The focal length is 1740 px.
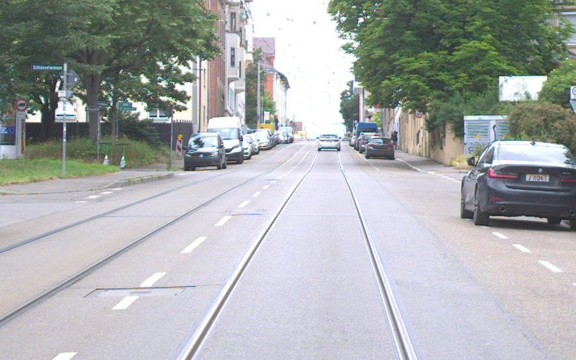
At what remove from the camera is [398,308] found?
48.1ft

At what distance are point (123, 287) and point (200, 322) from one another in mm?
3115

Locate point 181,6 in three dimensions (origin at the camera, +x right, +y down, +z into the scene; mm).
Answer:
(-4840, -7876, 79693)

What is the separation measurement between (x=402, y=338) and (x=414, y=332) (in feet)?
1.34

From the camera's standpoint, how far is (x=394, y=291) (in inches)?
634

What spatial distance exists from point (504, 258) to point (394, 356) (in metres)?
9.39

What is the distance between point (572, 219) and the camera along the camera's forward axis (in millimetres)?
28347

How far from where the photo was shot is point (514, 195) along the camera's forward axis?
27.6 metres

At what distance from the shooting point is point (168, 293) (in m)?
16.1

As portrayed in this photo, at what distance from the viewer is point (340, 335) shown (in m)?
12.6

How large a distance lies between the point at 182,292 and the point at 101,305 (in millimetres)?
1248

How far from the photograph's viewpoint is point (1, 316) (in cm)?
1416

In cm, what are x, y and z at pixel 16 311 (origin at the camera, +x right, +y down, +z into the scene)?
(-227, 109, 1465)

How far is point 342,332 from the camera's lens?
506 inches

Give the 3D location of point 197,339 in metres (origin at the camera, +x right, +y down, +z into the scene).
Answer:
(-0.64, 1.12, 12.42)

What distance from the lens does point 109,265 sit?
63.8 ft
